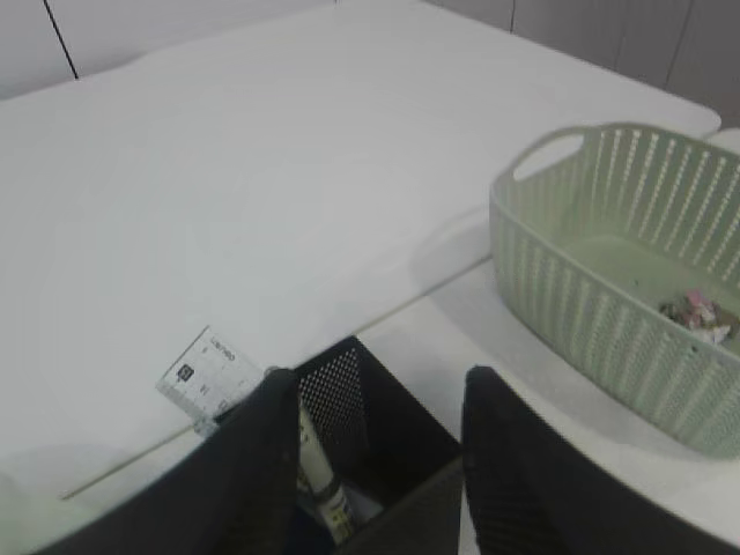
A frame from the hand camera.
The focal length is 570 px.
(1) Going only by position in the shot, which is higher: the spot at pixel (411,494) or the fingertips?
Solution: The fingertips are higher in the shot.
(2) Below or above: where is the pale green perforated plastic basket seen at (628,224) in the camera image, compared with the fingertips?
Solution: The pale green perforated plastic basket seen at (628,224) appears above the fingertips in the camera image.
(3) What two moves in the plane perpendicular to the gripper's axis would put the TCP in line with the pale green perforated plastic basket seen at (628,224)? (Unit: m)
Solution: Go 0.188 m to the right and 0.057 m down.
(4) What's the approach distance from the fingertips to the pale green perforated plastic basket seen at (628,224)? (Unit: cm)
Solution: About 30.9 cm, forward only.
